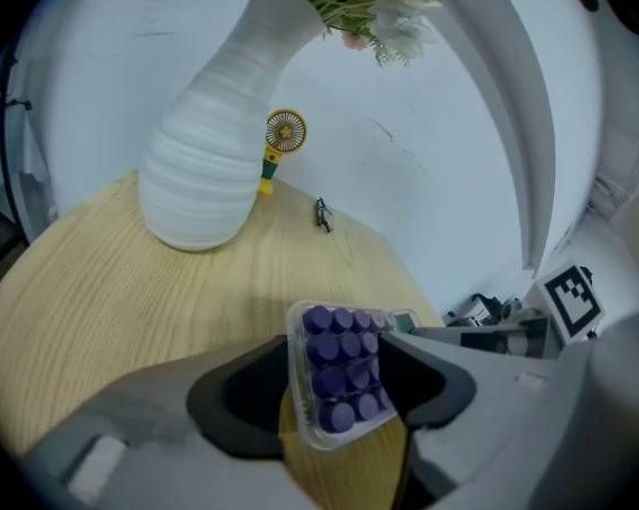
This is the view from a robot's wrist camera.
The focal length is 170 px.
Input: Figure out whether the spot at 394,269 or the calculator seen at 341,361 is nearer the camera.
Output: The calculator seen at 341,361.
Input: camera to the spot at 331,204 distance pls
I need it in inches. Roughly is fine.
Output: Approx. 18 inches.
Input: Distance between the calculator seen at 341,361 and the white vase seen at 210,148 please
I need it in inches. Roughly is fine.
Output: Approx. 6 inches.
